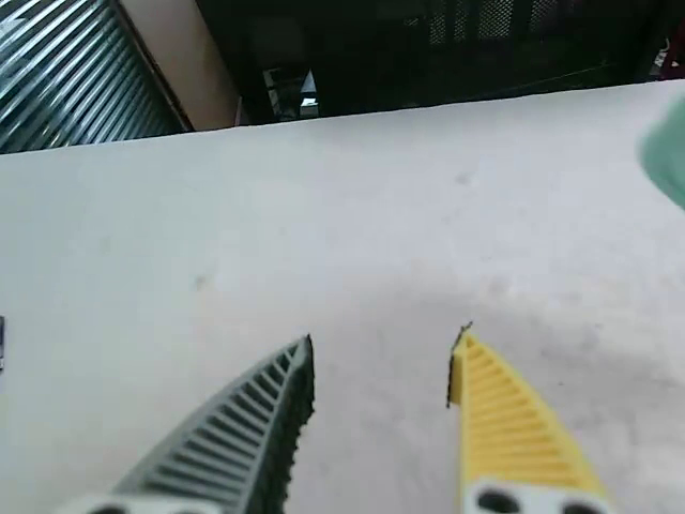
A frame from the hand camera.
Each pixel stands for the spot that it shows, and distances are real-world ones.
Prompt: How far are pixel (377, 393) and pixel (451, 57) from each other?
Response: 420 millimeters

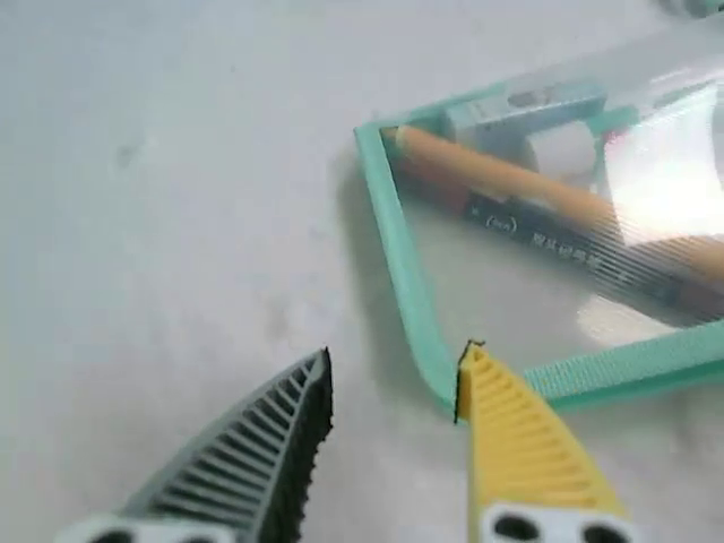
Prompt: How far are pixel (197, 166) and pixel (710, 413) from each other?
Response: 227 millimeters

